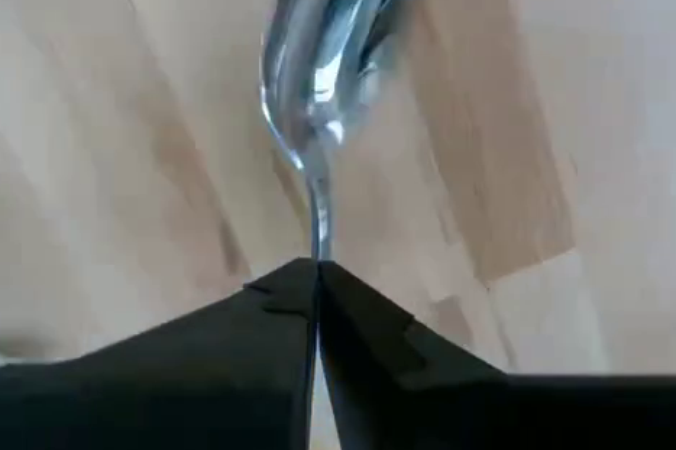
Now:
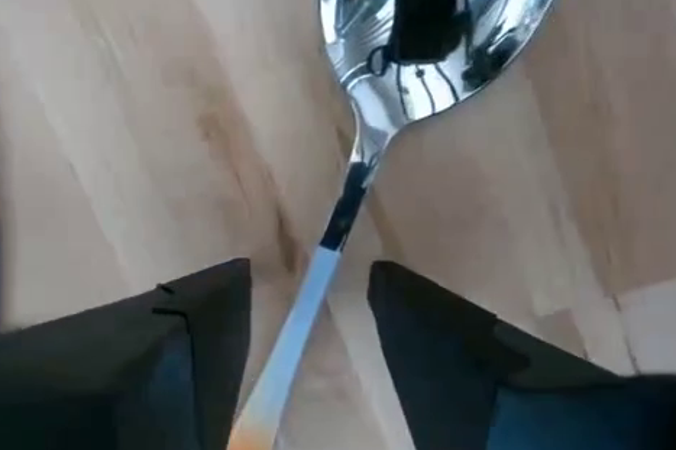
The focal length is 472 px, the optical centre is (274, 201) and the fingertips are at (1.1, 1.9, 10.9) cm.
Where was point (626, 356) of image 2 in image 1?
[498, 332]
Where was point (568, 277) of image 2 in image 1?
[452, 266]
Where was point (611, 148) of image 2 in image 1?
[475, 150]
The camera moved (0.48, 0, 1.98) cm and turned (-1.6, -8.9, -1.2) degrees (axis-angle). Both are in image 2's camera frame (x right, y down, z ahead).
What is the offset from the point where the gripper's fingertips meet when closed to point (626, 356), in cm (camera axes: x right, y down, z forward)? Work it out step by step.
Match in image 1: (498, 332)
Lens distortion: small
Corrected for the turn = (498, 332) rotated by (1.6, 8.9, 1.2) degrees = (590, 335)
Shift in x = 590 - 626 = -36 px
Pixels from centre = 590 - 274 = 316 px
Depth = (focal length * move right - pixels from centre * move ahead) / shift = (472 * 0.48 - 316 * 1.98) / (-36) = (226.56 - 625.68) / (-36) = -399.12 / (-36) = 11.1 cm
Right of the camera = (x - centre x) * depth / focal length = (626 - 274) * 11.1 / 472 = 8.3 cm
Down from the camera = (y - centre y) * depth / focal length = (356 - 201) * 11.1 / 472 = 3.6 cm
Offset = (right, down, depth) - fingertips = (8.3, 3.6, 11.1) - (1.1, 1.9, 10.9) = (7.2, 1.7, 0.2) cm
Between the fingers? no
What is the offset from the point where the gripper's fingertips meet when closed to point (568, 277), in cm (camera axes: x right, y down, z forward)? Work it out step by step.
Match in image 1: (452, 266)
Lens distortion: small
Corrected for the turn = (452, 266) rotated by (1.6, 8.9, 1.2) degrees = (539, 262)
Shift in x = 539 - 568 = -29 px
Pixels from centre = 539 - 274 = 265 px
Depth = (focal length * move right - pixels from centre * move ahead) / shift = (472 * 0.48 - 265 * 1.98) / (-29) = (226.56 - 524.7) / (-29) = -298.14 / (-29) = 10.3 cm
Right of the camera = (x - centre x) * depth / focal length = (568 - 274) * 10.3 / 472 = 6.4 cm
Down from the camera = (y - centre y) * depth / focal length = (277 - 201) * 10.3 / 472 = 1.7 cm
Offset = (right, down, depth) - fingertips = (6.4, 1.7, 10.3) - (1.1, 1.9, 10.9) = (5.3, -0.2, -0.6) cm
Between the fingers? no
